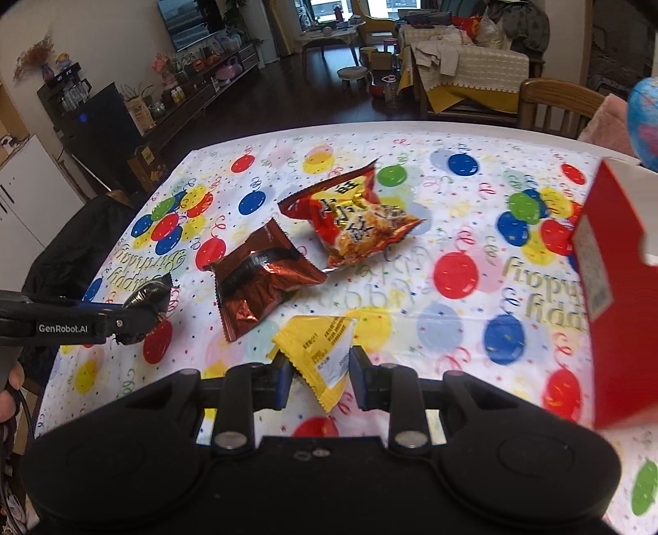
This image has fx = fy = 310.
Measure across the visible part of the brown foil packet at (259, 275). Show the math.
Real size ~ 8.7 cm
Endpoints: (218, 303), (298, 250)
Apparent size = sqrt((298 - 218)**2 + (303 - 250)**2) = 96 px
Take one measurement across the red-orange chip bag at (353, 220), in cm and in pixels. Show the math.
Real size ~ 7.9 cm
Endpoints: (332, 178), (371, 255)
Apparent size = sqrt((371 - 332)**2 + (255 - 178)**2) = 86 px
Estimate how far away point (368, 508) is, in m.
0.039
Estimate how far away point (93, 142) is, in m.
1.461
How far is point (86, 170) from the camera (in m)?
1.613
